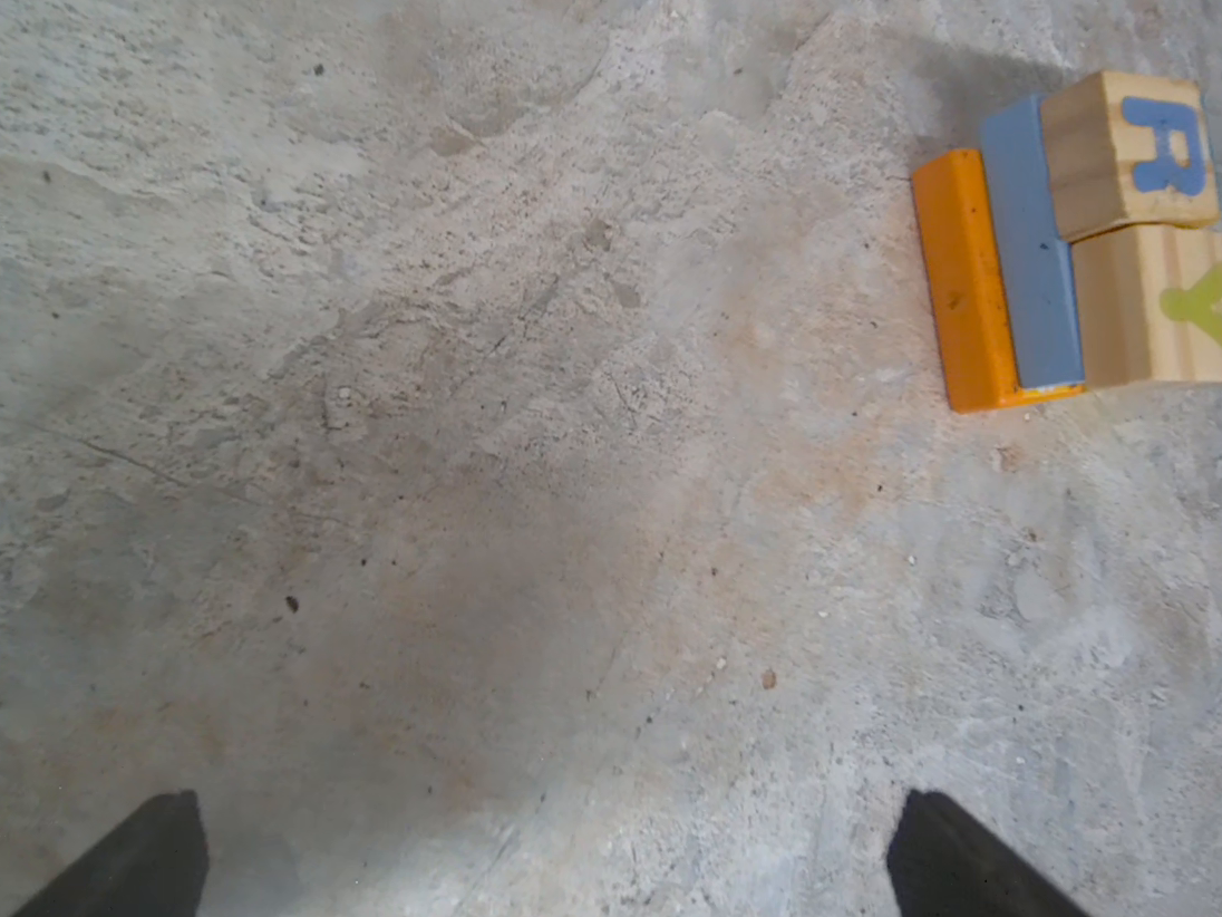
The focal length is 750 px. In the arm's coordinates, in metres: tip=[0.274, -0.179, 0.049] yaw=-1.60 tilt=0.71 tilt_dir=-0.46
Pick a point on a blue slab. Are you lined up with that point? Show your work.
Blue slab: pixel (1012, 143)
Where the gripper would land, going straight down: (456, 745)
Error right in the picture ≈ 0.121 m
Error up in the picture ≈ 0.118 m
Picture right, in the arm's axes = (cos(yaw), sin(yaw)) = (cos(-1.60), sin(-1.60)) = (-0.029, -1.000)
Picture up, in the arm's axes = (-sin(yaw), cos(yaw)) = (1.000, -0.029)
Move = error right · picture right + error up · picture up = 0.121 · (-0.029, -1.000) + 0.118 · (1.000, -0.029) = (0.114, -0.124) m
New position = tip + move = (0.274, -0.179) + (0.114, -0.124) = (0.388, -0.303) m
Length of the move = √(0.114² + (-0.124)²) = 0.168 m
Lined up (within 0.02 m)? 0.168 ≥ 0.02, so no
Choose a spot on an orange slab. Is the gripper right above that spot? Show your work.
Orange slab: pixel (953, 208)
Where the gripper would land, going straight down: (456, 745)
Error right in the picture ≈ 0.116 m
Error up in the picture ≈ 0.107 m
Picture right, in the arm's axes = (cos(yaw), sin(yaw)) = (cos(-1.60), sin(-1.60)) = (-0.029, -1.000)
Picture up, in the arm's axes = (-sin(yaw), cos(yaw)) = (1.000, -0.029)
Move = error right · picture right + error up · picture up = 0.116 · (-0.029, -1.000) + 0.107 · (1.000, -0.029) = (0.104, -0.119) m
New position = tip + move = (0.274, -0.179) + (0.104, -0.119) = (0.378, -0.298) m
Length of the move = √(0.104² + (-0.119)²) = 0.158 m
Lined up (within 0.02 m)? 0.158 ≥ 0.02, so no
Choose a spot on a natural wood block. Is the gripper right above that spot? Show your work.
Natural wood block: pixel (1132, 171)
Where the gripper would land, going straight down: (456, 745)
Error right in the picture ≈ 0.126 m
Error up in the picture ≈ 0.103 m
Picture right, in the arm's axes = (cos(yaw), sin(yaw)) = (cos(-1.60), sin(-1.60)) = (-0.029, -1.000)
Picture up, in the arm's axes = (-sin(yaw), cos(yaw)) = (1.000, -0.029)
Move = error right · picture right + error up · picture up = 0.126 · (-0.029, -1.000) + 0.103 · (1.000, -0.029) = (0.099, -0.129) m
New position = tip + move = (0.274, -0.179) + (0.099, -0.129) = (0.373, -0.308) m
Length of the move = √(0.099² + (-0.129)²) = 0.163 m
Lined up (within 0.02 m)? 0.163 ≥ 0.02, so no
